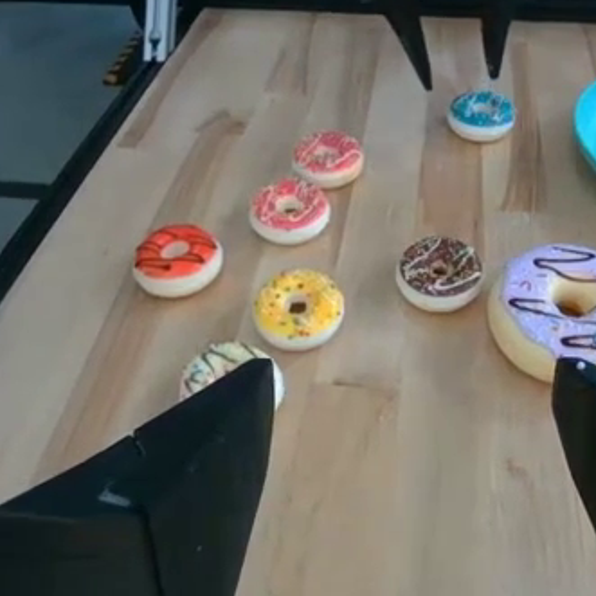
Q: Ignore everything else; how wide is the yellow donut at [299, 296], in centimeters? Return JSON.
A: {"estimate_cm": 4.6}
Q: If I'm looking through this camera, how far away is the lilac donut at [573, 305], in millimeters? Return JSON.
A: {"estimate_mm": 306}
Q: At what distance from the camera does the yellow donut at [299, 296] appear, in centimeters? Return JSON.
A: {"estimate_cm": 31.4}
